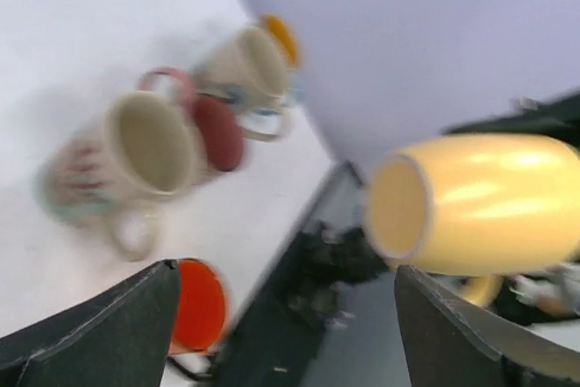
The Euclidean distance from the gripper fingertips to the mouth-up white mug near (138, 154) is 352 mm.
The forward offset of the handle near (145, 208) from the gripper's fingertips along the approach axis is 163 mm.
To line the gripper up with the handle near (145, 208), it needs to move 123 mm left.
